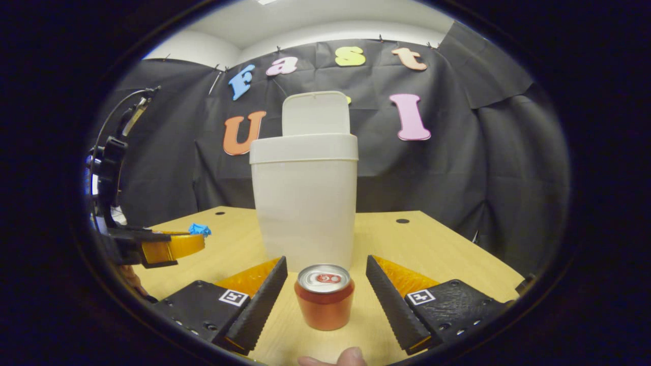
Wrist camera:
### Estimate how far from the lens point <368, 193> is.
75.7 cm

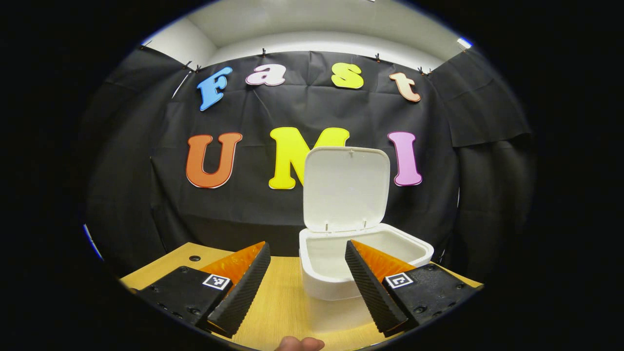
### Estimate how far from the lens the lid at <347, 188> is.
29.0 cm

